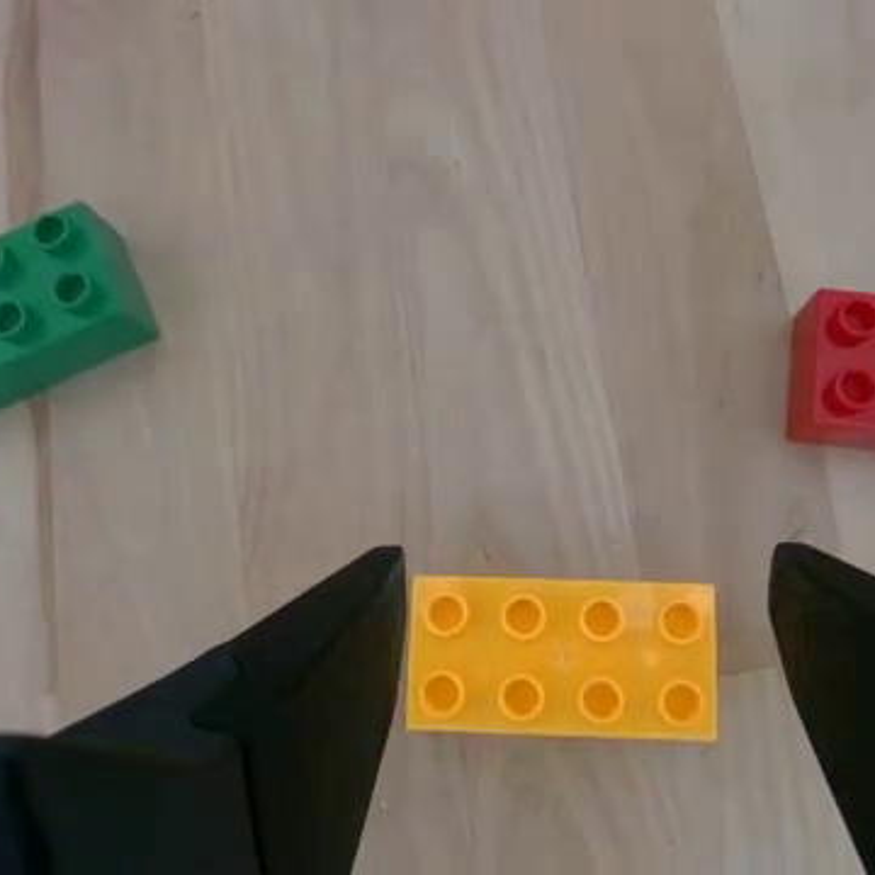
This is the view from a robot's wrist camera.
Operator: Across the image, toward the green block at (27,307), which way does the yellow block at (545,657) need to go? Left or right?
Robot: left
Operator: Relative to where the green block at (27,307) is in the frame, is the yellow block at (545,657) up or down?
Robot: down
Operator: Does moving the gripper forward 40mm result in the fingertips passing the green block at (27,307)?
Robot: No.
